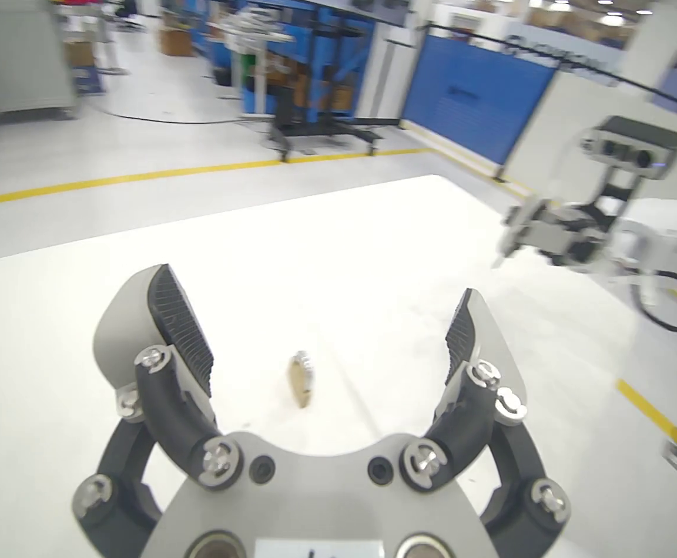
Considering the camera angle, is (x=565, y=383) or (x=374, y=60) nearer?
(x=565, y=383)

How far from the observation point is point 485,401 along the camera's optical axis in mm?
76

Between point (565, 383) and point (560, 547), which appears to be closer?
point (560, 547)

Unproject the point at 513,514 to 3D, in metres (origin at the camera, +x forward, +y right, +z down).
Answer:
(0.064, 0.041, 0.056)

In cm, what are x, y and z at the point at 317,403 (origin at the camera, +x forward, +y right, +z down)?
(30.0, -2.3, 13.3)

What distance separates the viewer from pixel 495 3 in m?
3.360

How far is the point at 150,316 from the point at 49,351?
30.0cm

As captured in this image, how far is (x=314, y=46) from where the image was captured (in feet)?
7.029

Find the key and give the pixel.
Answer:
(500, 258)

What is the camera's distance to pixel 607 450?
0.349 m

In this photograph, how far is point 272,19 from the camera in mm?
2582

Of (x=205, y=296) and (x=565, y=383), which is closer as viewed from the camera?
(x=205, y=296)

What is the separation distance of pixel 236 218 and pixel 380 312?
0.937ft

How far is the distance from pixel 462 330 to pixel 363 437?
23.3cm

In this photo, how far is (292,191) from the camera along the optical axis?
195.3cm

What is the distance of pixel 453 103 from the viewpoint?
3.016 m

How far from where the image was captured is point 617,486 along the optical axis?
319 millimetres

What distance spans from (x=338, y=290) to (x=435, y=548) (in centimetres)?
36.8

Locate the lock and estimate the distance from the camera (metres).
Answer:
(301,378), 0.280 metres
